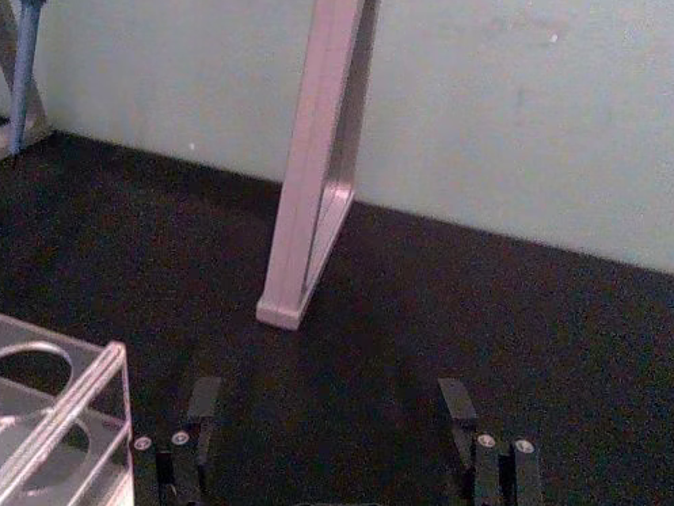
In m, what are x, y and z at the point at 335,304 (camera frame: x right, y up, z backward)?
(-0.001, -0.031, -0.331)

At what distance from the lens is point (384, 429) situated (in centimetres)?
26.1

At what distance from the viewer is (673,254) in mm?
423

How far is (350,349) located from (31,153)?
322 millimetres

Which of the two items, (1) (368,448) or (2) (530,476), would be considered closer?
(2) (530,476)

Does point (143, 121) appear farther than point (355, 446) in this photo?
Yes

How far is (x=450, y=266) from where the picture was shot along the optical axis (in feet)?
1.268

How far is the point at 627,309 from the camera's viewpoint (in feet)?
1.237

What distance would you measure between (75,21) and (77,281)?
0.821ft

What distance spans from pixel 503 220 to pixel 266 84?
0.720 feet

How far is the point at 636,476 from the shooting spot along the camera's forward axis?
0.263 m

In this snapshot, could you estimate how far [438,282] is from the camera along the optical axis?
14.49 inches

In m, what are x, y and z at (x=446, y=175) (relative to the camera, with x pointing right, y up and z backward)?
(0.086, 0.061, -0.425)

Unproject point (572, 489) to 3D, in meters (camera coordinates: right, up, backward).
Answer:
(0.106, -0.106, -0.251)

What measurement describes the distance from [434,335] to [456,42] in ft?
0.676

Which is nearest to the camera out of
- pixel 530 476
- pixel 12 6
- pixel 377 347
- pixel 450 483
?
pixel 530 476

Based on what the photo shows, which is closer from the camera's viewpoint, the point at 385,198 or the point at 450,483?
the point at 450,483

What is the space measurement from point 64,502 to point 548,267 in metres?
0.348

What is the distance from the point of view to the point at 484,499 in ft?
0.418

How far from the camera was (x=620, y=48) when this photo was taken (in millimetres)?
358

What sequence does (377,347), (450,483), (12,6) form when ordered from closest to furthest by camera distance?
(450,483) < (377,347) < (12,6)

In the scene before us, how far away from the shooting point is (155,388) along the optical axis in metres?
0.256

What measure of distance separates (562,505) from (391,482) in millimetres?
75
